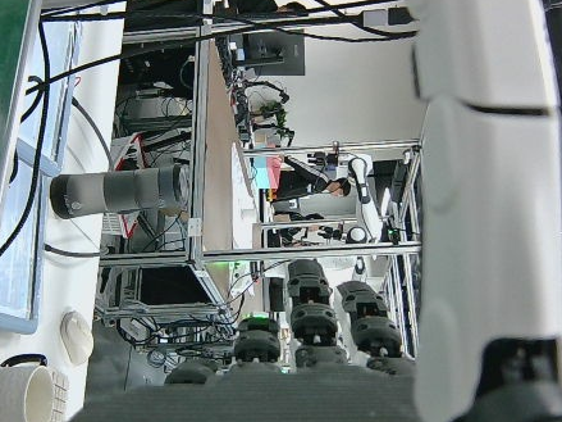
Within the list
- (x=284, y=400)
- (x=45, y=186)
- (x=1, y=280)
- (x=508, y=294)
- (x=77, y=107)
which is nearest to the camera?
(x=508, y=294)

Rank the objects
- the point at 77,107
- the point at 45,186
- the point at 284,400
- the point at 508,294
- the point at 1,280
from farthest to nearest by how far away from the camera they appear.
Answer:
the point at 77,107
the point at 45,186
the point at 1,280
the point at 284,400
the point at 508,294

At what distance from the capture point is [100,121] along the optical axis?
4.118 feet

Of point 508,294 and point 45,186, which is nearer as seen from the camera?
point 508,294

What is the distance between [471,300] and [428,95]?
39 millimetres

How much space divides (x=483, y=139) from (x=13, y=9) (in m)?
0.36

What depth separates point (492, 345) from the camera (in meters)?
0.07

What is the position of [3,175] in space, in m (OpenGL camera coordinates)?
(-0.162, 0.021, -0.339)

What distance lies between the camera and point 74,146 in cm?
110.7

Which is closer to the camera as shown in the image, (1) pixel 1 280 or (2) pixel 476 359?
(2) pixel 476 359

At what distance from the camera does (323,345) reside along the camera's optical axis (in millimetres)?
232

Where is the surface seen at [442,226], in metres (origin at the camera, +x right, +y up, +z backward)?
(0.021, -0.002, -0.080)

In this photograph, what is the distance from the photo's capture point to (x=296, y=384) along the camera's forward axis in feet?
0.33

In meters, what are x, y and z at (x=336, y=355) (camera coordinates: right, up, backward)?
(0.020, -0.053, -0.217)

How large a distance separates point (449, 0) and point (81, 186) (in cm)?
101.2

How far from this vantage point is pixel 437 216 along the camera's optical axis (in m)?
0.08

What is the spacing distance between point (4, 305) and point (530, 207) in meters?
0.85

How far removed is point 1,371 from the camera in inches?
29.21

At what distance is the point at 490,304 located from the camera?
0.07 meters

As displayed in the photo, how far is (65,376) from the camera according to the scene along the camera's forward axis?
99.5cm

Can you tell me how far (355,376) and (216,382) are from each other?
0.082 feet

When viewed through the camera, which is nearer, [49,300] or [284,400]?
[284,400]
